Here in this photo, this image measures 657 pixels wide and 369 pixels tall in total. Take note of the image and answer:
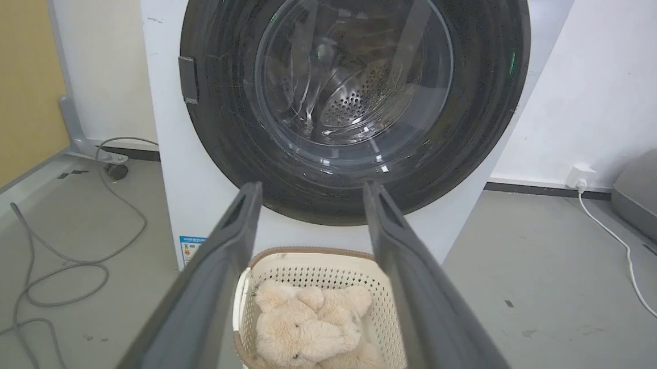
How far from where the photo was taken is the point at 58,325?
517 millimetres

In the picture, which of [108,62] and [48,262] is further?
[108,62]

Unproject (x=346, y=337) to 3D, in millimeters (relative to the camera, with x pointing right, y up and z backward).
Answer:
(29, -251, -462)

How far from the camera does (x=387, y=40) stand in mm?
430

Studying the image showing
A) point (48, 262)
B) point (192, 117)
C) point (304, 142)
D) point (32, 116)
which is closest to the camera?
point (192, 117)

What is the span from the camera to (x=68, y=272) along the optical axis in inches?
24.13

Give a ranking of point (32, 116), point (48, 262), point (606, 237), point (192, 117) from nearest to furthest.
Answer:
point (192, 117) → point (48, 262) → point (32, 116) → point (606, 237)

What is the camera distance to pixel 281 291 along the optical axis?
0.51 metres

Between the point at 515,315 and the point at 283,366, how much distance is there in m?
0.62

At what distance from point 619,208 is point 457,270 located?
1018 mm

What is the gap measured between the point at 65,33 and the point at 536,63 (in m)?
1.23

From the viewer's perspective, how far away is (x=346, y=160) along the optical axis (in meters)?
0.54

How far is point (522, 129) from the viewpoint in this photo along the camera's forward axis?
109.3 cm

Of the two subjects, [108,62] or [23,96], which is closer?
[23,96]

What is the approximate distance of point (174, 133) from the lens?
0.45 m

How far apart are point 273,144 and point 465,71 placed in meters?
0.33

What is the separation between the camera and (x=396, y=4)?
0.39 m

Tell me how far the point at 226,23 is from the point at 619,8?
4.226ft

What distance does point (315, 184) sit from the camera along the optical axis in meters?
0.51

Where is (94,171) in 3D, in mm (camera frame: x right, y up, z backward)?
(-836, 46, -943)

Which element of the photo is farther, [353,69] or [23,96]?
[23,96]

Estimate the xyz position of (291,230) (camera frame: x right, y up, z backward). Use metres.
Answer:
(-0.078, -0.096, -0.582)

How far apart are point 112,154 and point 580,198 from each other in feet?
6.50
